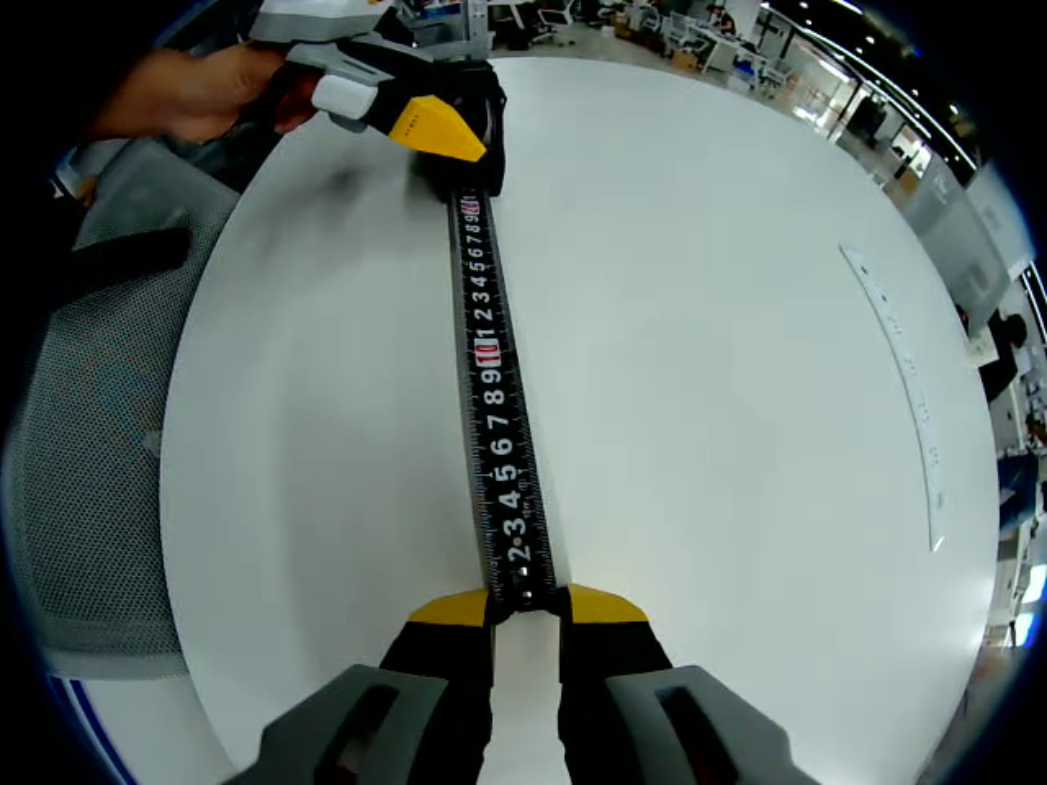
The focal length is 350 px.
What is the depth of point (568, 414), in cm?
14.9
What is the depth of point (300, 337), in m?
0.157
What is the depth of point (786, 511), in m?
0.138
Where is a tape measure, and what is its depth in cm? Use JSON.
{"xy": [507, 489], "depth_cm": 11.6}
